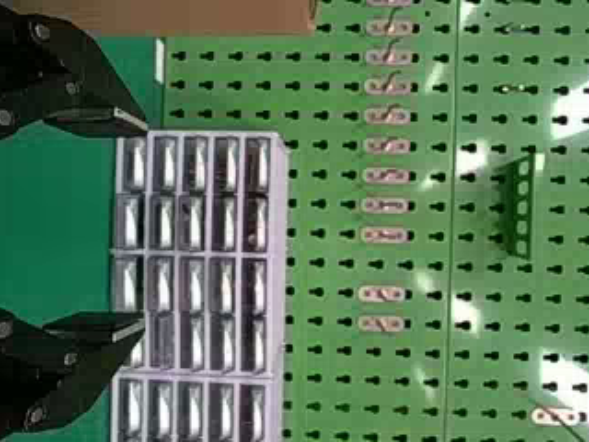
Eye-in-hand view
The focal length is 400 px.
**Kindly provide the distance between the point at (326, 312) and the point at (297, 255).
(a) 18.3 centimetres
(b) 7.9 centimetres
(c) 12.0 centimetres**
(c) 12.0 centimetres

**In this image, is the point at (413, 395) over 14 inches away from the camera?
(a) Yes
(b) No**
(a) Yes

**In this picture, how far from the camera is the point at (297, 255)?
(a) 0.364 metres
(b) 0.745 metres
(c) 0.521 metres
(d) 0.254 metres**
(b) 0.745 metres

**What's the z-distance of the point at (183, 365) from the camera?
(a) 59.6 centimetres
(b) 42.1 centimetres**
(a) 59.6 centimetres

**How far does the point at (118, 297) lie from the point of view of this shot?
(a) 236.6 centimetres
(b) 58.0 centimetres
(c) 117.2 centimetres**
(b) 58.0 centimetres

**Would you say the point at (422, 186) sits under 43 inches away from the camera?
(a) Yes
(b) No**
(a) Yes

